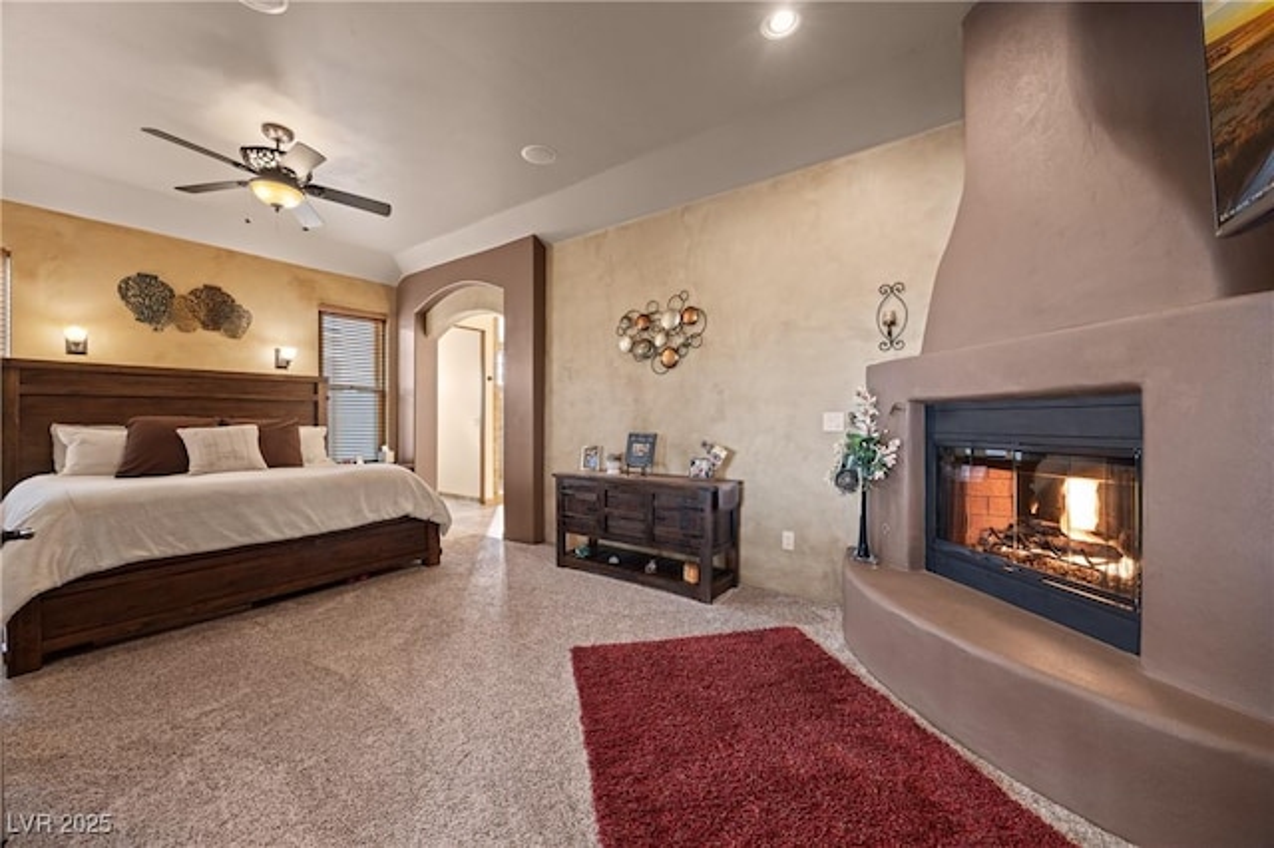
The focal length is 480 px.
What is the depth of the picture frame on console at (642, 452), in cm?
394.9
